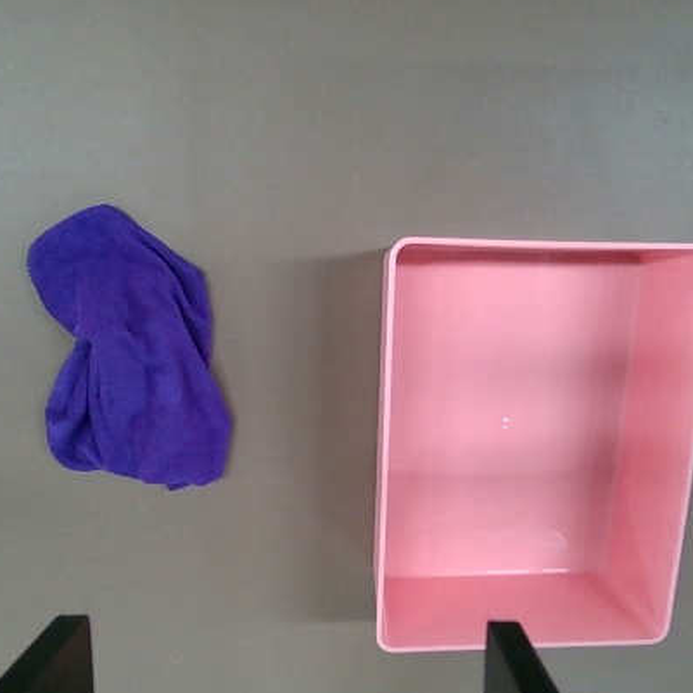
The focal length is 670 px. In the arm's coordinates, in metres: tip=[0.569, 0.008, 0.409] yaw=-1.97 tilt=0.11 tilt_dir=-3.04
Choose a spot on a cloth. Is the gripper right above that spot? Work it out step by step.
Cloth: at (137, 408)
Going straight down, the gripper lands at: (294, 356)
Offset right in the image ≈ -0.129 m
Offset up in the image ≈ -0.038 m
Image right, in the arm's axes = (cos(yaw), sin(yaw)) = (cos(-1.97), sin(-1.97)) = (-0.389, -0.921)
Image up, in the arm's axes = (-sin(yaw), cos(yaw)) = (0.921, -0.389)
Move = offset right × image right + offset up × image up = -0.129 × (-0.389, -0.921) + (-0.038) × (0.921, -0.389) = (0.015, 0.134) m
Target = tip + move = (0.569, 0.008) + (0.015, 0.134) = (0.584, 0.142) m
Distance to move = √(0.015² + 0.134²) = 0.135 m
Lined up (within 0.02 m)? 0.135 ≥ 0.02, so no
